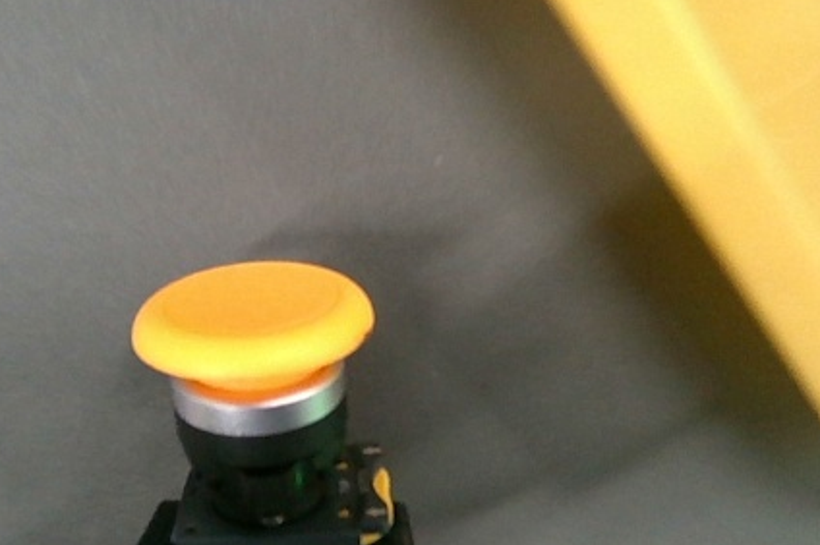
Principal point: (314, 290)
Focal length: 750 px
Report x, y, z in mm for the orange-capped button, relative to the camera, with axes x right, y up, z forward. (-11, -6, 118)
